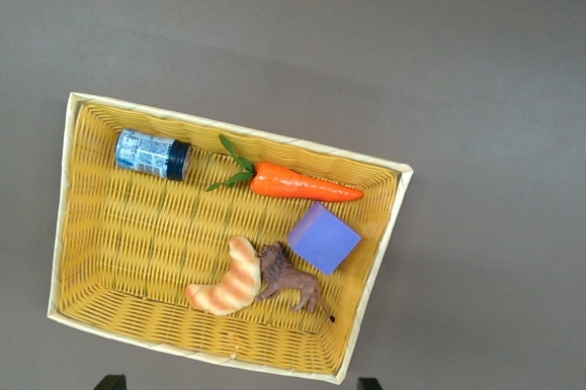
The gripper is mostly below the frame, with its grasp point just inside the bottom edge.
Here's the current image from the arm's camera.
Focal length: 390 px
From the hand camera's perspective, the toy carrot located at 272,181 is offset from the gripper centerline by 9.9 cm up.
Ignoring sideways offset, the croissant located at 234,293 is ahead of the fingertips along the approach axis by 34.0 cm.
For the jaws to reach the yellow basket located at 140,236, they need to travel 16.2 cm to the left, 2.7 cm up and 36.6 cm forward.
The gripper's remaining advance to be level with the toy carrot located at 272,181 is 32.3 cm.
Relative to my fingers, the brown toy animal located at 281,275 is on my right.
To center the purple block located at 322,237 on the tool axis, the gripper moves 7.3 cm to the right and 3.2 cm up.
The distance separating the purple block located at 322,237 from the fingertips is 31.4 cm.
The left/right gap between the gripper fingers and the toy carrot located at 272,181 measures 1.5 cm to the right.
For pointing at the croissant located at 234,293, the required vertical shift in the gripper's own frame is down.
